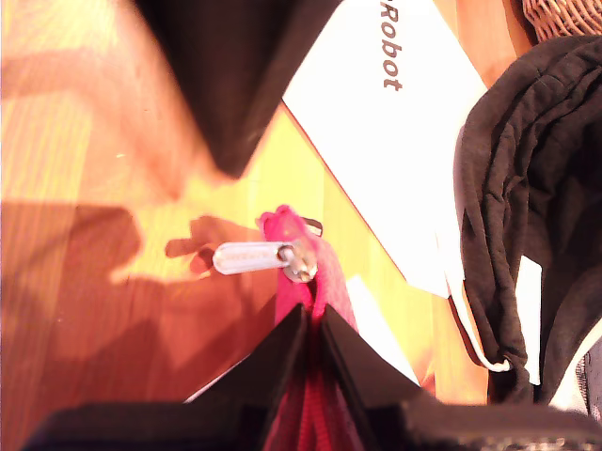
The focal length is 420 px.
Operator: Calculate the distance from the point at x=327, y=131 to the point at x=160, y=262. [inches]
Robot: approx. 5.7 in
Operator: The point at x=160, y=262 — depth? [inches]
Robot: approx. 8.7 in
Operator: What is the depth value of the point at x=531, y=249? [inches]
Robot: approx. 14.6 in
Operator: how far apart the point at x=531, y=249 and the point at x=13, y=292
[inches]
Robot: approx. 14.7 in
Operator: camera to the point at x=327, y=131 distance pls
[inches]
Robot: approx. 11.6 in
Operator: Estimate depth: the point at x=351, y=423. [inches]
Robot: approx. 3.3 in
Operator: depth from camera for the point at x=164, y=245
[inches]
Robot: approx. 8.8 in
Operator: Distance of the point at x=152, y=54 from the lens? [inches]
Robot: approx. 9.7 in
